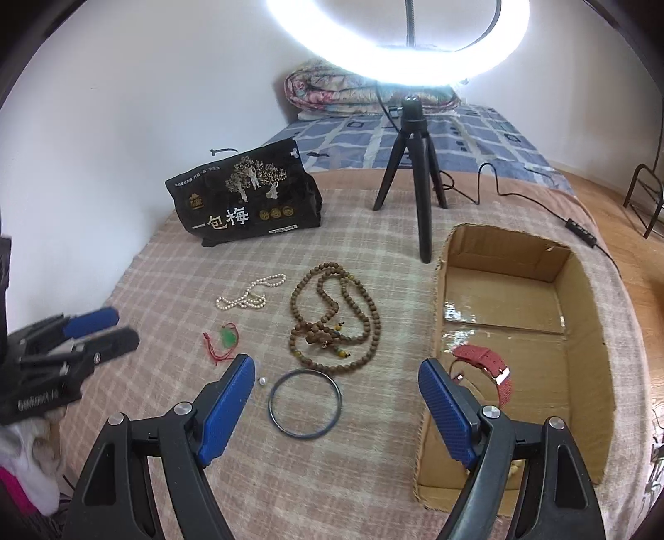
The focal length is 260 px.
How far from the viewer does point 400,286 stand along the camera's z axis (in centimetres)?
29.2

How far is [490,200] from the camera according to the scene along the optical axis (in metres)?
0.374

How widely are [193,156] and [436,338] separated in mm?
754

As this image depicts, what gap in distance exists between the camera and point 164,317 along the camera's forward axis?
1.080 feet

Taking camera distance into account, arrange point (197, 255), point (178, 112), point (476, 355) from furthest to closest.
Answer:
point (178, 112) → point (197, 255) → point (476, 355)

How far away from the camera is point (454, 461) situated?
15.9cm

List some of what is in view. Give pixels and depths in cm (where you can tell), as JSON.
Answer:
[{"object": "loose pearl", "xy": [262, 380], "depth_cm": 24.2}, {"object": "cardboard box", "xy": [585, 332]}, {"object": "dark bangle", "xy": [305, 403]}, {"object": "red watch", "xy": [486, 367], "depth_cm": 15.4}, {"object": "checked blanket", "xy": [145, 299], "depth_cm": 36.5}, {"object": "white pearl strand", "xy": [249, 293]}]

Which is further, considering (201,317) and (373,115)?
(373,115)

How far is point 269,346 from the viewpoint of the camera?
272 millimetres

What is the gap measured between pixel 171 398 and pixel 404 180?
520 mm

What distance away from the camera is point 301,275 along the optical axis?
1.094 ft

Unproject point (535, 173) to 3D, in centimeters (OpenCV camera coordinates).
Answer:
(51.9, -29.8, 45.3)

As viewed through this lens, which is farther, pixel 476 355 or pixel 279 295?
pixel 279 295

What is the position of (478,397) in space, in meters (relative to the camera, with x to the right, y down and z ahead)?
(0.131, 0.099, 0.190)

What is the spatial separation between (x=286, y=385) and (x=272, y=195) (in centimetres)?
26.3

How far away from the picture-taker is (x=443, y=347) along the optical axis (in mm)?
230

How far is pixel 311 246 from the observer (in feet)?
1.207

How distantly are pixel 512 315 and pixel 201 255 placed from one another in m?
0.476
